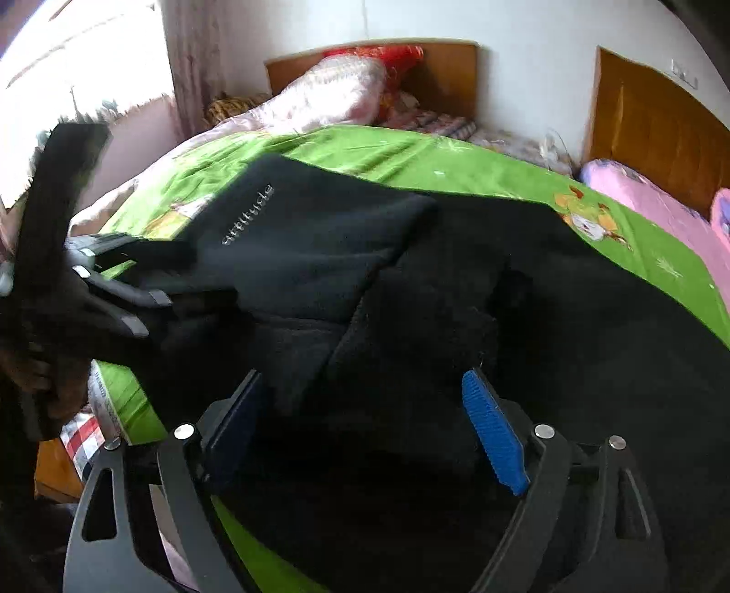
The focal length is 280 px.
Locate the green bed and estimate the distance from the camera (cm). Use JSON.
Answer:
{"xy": [411, 151], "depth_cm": 38.9}

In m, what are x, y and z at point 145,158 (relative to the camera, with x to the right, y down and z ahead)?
(-1.601, -1.052, 1.356)

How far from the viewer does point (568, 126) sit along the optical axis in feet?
3.06

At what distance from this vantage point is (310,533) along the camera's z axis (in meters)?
0.10

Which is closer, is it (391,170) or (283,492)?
(283,492)

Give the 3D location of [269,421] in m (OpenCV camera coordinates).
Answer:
(-0.043, 0.052, 0.112)

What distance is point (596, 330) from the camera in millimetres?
146

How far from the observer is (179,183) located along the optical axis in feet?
1.21

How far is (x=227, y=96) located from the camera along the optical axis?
1536 millimetres

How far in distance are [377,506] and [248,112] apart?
1.70m

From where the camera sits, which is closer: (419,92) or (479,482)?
(479,482)

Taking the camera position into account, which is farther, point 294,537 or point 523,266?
point 523,266

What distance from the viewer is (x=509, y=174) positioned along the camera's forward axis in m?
0.34

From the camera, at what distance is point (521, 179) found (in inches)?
12.97

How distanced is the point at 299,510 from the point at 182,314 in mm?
116

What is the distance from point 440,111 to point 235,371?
1.61 m

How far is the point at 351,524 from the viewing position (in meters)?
0.10

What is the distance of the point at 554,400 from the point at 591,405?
0.03 meters
